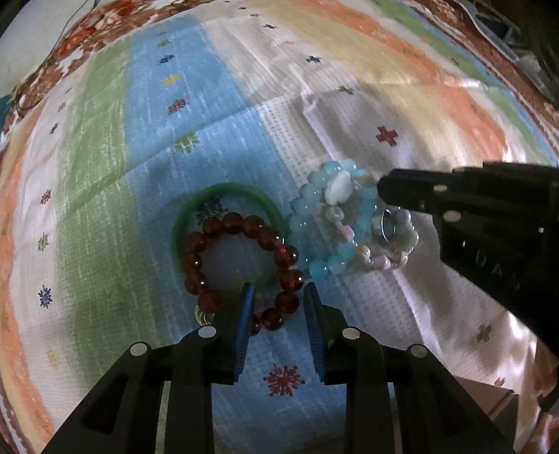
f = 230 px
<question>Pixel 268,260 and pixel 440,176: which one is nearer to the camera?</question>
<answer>pixel 440,176</answer>
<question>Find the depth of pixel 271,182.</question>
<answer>around 14.6 centimeters</answer>
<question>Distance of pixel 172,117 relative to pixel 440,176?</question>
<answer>around 20.4 centimeters</answer>
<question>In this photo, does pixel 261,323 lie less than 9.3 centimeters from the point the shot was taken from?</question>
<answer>no</answer>
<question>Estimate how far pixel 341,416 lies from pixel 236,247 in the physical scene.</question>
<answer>around 12.7 centimeters</answer>
